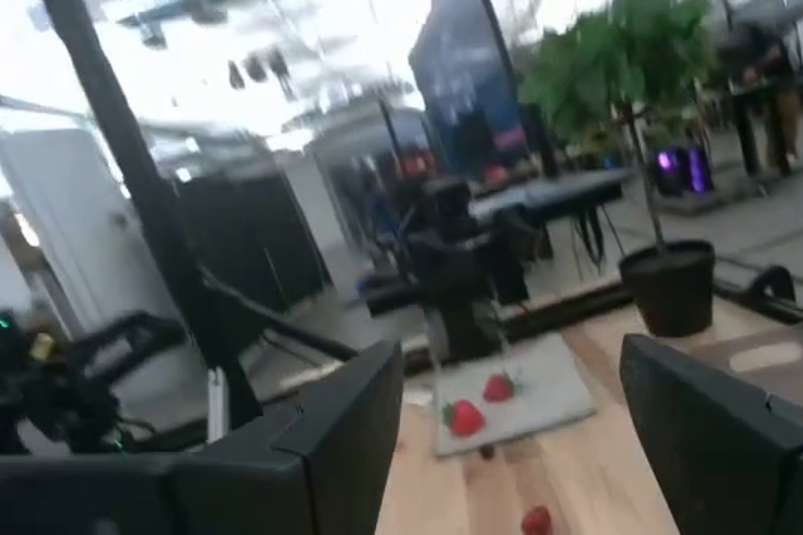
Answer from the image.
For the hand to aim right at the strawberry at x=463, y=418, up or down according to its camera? down
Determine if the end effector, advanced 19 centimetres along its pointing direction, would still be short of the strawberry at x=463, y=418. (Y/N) Y
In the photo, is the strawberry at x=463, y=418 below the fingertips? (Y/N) Y
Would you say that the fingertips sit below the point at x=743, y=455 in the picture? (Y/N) N
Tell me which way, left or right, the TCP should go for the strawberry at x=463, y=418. left
